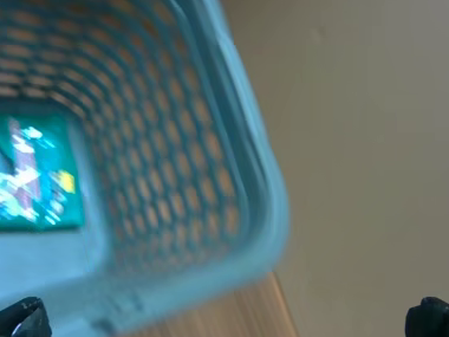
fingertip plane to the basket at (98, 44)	14.1 in
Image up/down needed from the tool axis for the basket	up
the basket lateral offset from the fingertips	left 5.7 in
